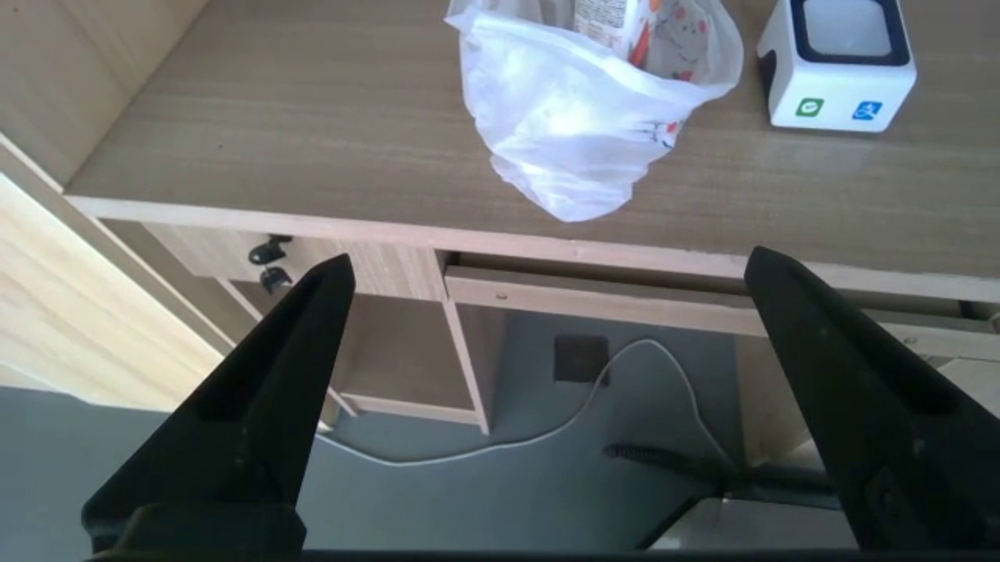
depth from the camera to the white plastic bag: 35 cm
